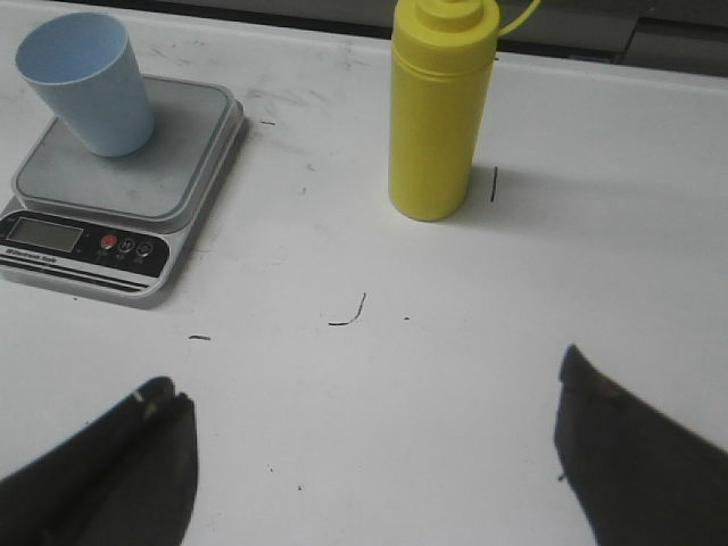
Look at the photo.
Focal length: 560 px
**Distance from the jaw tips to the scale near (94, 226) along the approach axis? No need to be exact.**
Around 0.31 m

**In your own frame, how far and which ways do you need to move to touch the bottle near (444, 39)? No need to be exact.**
Right: 0.04 m, then up: 0.08 m, then forward: 0.23 m

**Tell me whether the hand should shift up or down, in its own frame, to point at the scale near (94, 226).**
Down

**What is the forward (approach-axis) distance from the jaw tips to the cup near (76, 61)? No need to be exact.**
Around 0.34 m

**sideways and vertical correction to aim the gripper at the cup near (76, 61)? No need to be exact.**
Left: 0.21 m, then up: 0.06 m

